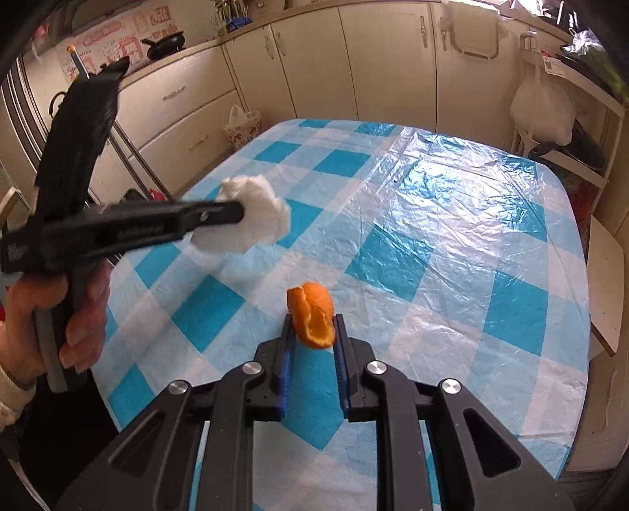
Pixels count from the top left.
### What depth would a depth sensor at the camera report for the point at column 228, row 231? Use a full sentence.
Judging by eye, the point at column 228, row 231 is 17.5 centimeters from the camera.

### what depth is the point at column 339, row 87 at
Use a full sentence.
The estimated depth of the point at column 339, row 87 from the camera is 91.1 centimeters.

### Please report the distance between the lens and the point at column 423, row 69. Use a full sentence.
The estimated depth of the point at column 423, row 69 from the camera is 63.8 centimeters.

### Depth estimate for the point at column 124, row 199, please. Use a full sentence.
The distance from the camera to the point at column 124, row 199 is 65.3 centimeters.

